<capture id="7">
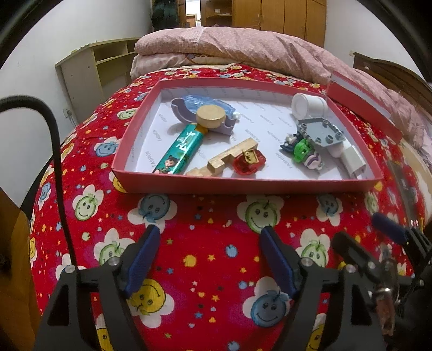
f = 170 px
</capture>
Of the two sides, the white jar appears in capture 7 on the right.
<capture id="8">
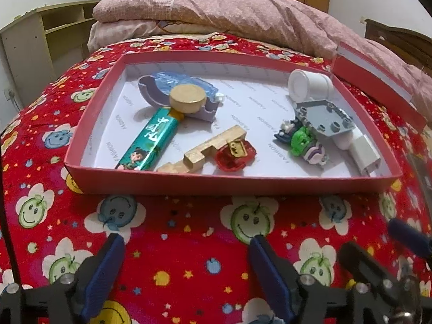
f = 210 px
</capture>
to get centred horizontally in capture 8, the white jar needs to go left.
